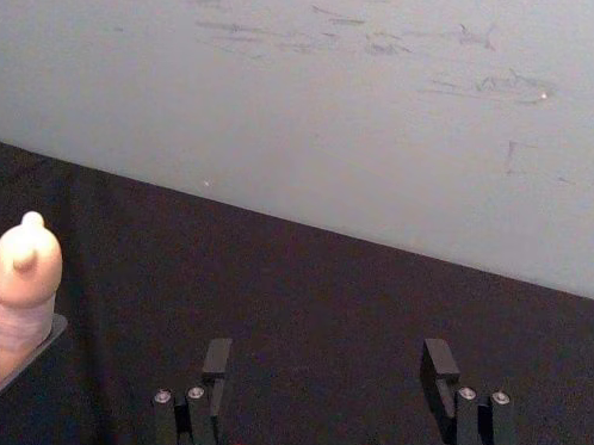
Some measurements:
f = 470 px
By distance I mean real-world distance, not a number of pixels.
| the point at <555, 221> to the point at <12, 197> straight line | 0.460 m. |
| larger camera distance the point at <279, 116> or the point at <42, 396> | The point at <279, 116>. |
| the point at <12, 197> camera range | 0.416 m. |
| distance camera to the point at <474, 211> | 0.385 m. |
| measured distance the point at <279, 116> to the point at <42, 396> | 0.296 m. |
| sensor-to-point at <124, 286> distance | 0.341 m. |
